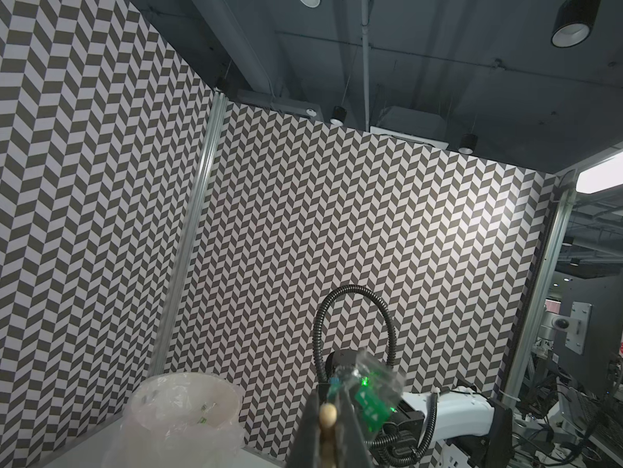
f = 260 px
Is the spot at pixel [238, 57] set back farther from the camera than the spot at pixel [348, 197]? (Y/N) Y.
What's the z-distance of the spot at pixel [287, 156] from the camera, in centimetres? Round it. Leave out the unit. 79
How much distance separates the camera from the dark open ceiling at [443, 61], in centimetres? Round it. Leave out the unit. 236
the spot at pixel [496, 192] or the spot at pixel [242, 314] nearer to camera spot at pixel [496, 192]
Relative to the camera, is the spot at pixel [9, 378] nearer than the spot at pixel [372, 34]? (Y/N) Y.
